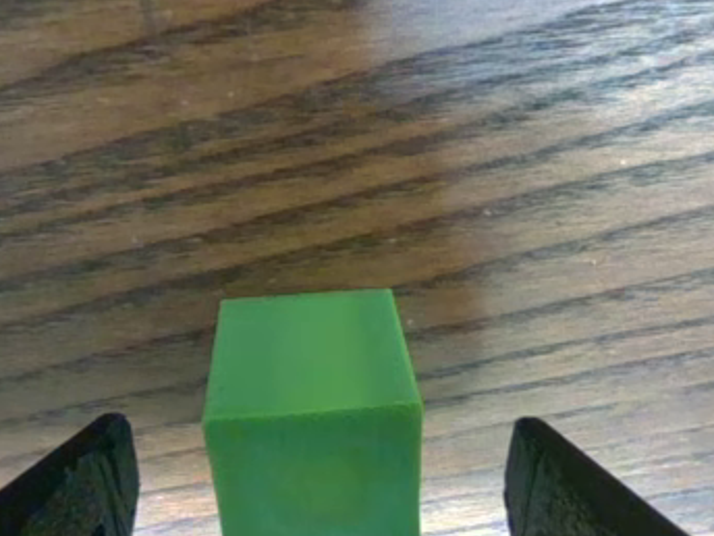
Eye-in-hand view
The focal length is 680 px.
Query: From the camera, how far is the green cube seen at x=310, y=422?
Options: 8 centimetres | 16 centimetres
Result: 8 centimetres
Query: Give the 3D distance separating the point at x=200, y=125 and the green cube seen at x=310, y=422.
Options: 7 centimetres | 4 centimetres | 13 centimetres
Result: 4 centimetres
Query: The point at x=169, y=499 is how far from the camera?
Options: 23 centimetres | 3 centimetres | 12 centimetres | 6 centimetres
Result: 12 centimetres
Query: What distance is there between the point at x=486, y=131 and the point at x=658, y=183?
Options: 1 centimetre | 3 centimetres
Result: 3 centimetres
